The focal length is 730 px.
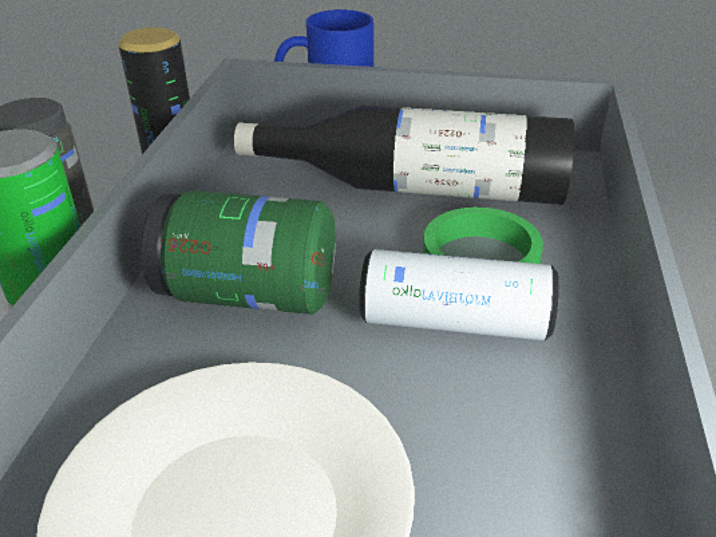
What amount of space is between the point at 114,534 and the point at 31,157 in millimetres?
255

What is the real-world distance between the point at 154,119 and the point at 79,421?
305mm

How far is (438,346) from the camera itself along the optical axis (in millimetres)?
513

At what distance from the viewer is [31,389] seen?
452 millimetres

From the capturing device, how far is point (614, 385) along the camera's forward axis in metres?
0.48

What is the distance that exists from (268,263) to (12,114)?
0.26 meters

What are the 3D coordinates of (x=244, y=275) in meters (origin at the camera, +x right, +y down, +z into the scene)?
(-0.077, 0.005, 0.498)

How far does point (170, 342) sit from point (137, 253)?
0.310 ft

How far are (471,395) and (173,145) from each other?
13.17 inches

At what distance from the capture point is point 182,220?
19.89 inches

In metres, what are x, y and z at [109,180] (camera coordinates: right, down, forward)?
(-0.240, -0.085, 0.711)

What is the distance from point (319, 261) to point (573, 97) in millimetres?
351

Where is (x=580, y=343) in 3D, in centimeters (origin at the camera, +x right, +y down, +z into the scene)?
(15.7, 5.3, 51.2)

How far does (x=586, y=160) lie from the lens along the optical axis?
0.72 metres

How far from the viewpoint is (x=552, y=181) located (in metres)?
0.61

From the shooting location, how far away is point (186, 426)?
446 millimetres

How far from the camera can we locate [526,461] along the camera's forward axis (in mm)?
432

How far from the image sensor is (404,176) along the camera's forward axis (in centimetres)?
63.7
